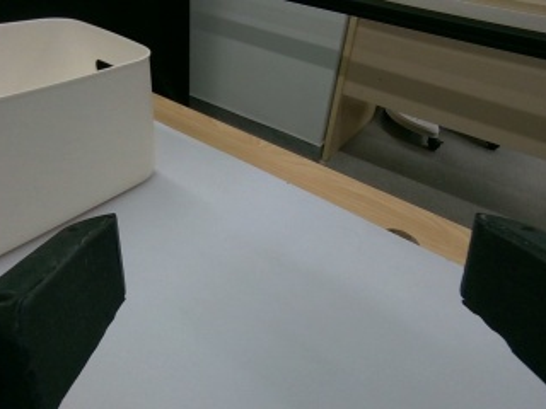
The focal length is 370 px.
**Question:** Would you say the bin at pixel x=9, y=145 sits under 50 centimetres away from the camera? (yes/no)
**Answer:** Yes

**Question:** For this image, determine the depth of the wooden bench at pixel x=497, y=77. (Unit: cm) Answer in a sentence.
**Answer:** The range from the camera to the wooden bench at pixel x=497, y=77 is 118 centimetres.

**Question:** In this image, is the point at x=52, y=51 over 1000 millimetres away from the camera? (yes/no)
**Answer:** No

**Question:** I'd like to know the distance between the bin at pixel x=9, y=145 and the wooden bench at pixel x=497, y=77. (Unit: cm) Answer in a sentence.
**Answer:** The direct distance between the bin at pixel x=9, y=145 and the wooden bench at pixel x=497, y=77 works out to 132 centimetres.

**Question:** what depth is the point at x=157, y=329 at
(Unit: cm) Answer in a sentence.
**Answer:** The range from the camera to the point at x=157, y=329 is 29 centimetres.

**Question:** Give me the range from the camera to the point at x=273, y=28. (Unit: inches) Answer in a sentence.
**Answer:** The estimated depth of the point at x=273, y=28 from the camera is 57 inches.

